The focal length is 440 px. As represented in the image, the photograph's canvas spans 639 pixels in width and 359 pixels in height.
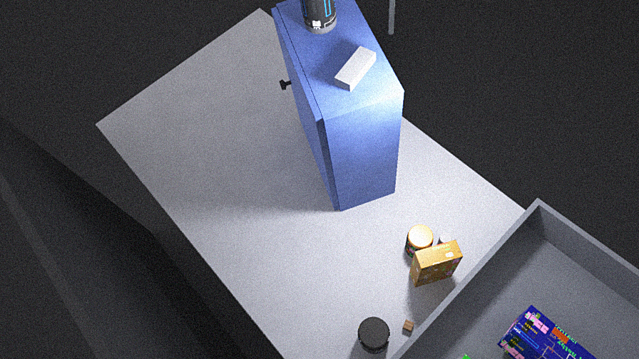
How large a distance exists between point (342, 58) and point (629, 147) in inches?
66.15

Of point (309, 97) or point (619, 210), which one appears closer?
point (309, 97)

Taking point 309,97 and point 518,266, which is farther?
point 518,266

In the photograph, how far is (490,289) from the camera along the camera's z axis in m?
1.040

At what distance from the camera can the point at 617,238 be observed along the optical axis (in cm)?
174.7

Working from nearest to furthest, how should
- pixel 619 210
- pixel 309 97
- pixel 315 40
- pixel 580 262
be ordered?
pixel 309 97 < pixel 315 40 < pixel 580 262 < pixel 619 210

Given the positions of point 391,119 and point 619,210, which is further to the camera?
point 619,210

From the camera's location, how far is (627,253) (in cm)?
171.7

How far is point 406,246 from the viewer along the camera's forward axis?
1.069 m

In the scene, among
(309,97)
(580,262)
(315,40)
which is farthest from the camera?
(580,262)

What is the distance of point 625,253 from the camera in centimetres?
171.8

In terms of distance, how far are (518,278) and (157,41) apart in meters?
2.304

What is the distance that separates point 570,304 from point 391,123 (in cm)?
59.6

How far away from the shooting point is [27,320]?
6.130 feet

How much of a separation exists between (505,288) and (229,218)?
0.721 m

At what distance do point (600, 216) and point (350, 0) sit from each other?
147.7 centimetres

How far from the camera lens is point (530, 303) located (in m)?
1.016

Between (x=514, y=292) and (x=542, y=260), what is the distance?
0.108m

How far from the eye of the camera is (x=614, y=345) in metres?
0.957

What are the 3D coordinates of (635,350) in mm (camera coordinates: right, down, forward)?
(680, 369, 948)

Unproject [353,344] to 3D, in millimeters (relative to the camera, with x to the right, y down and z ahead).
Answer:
(78, 383, 1022)

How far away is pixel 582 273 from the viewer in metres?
1.033

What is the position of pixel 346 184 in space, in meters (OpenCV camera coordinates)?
(0.063, 0.011, 1.047)
